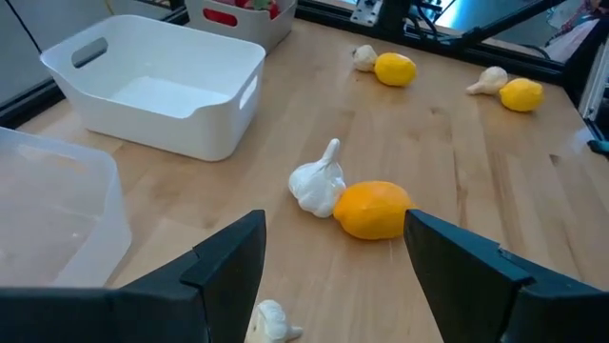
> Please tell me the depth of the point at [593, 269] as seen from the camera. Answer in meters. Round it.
0.31 meters
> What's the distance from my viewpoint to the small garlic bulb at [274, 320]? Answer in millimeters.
209 millimeters
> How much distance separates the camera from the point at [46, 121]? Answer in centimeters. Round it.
35 centimeters
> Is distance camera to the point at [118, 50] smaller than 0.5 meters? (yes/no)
Yes
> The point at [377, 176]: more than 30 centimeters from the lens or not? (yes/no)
Yes
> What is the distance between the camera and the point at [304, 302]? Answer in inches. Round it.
10 inches
